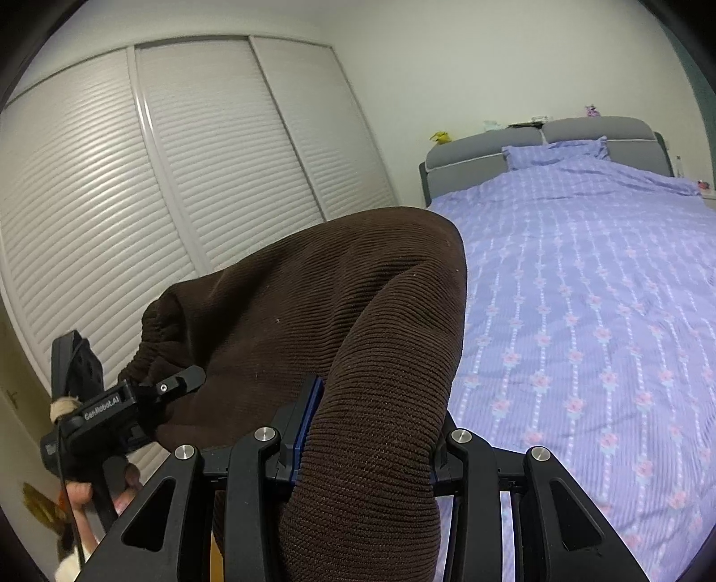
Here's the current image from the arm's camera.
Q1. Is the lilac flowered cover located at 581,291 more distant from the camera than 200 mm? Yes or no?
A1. yes

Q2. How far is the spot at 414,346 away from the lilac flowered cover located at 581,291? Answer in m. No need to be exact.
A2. approx. 0.47 m

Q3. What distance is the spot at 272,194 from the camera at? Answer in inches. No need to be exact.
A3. approx. 56 in

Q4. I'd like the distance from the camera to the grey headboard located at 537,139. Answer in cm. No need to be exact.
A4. approx. 125 cm

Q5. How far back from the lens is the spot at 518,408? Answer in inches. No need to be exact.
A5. approx. 11 in

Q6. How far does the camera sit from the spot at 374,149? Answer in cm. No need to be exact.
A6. approx. 213 cm

